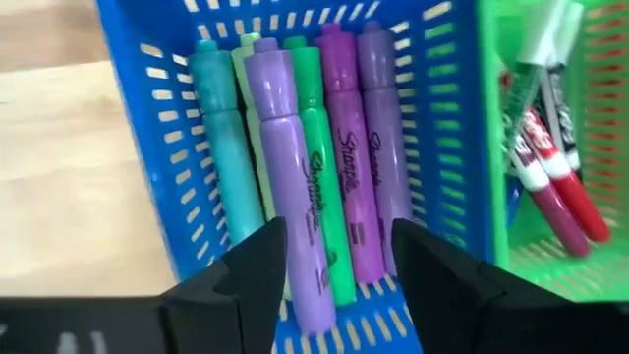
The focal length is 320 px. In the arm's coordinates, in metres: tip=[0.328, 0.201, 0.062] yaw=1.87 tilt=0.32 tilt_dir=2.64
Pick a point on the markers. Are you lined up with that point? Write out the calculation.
Markers: pixel (324, 177)
Spot straight below the gripper: (322, 213)
Error right in the picture ≈ 0.001 m
Error up in the picture ≈ 0.016 m
Picture right, in the arm's axes = (cos(yaw), sin(yaw)) = (cos(1.87), sin(1.87)) = (-0.295, 0.956)
Picture up, in the arm's axes = (-sin(yaw), cos(yaw)) = (-0.956, -0.295)
Move = error right · picture right + error up · picture up = 0.001 · (-0.295, 0.956) + 0.016 · (-0.956, -0.295) = (-0.016, -0.004) m
Target = tip + move = (0.328, 0.201) + (-0.016, -0.004) = (0.312, 0.197) m
Distance to move = √((-0.016)² + (-0.004)²) = 0.016 m
Lined up (within 0.02 m)? 0.016 < 0.02, so yes
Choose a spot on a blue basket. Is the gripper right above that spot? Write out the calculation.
Blue basket: pixel (147, 168)
Spot straight below the gripper: (322, 213)
Error right in the picture ≈ -0.061 m
Error up in the picture ≈ 0.024 m
Picture right, in the arm's axes = (cos(yaw), sin(yaw)) = (cos(1.87), sin(1.87)) = (-0.295, 0.956)
Picture up, in the arm's axes = (-sin(yaw), cos(yaw)) = (-0.956, -0.295)
Move = error right · picture right + error up · picture up = -0.061 · (-0.295, 0.956) + 0.024 · (-0.956, -0.295) = (-0.005, -0.065) m
Target = tip + move = (0.328, 0.201) + (-0.005, -0.065) = (0.323, 0.136) m
Distance to move = √((-0.005)² + (-0.065)²) = 0.065 m
Lined up (within 0.02 m)? 0.065 ≥ 0.02, so no
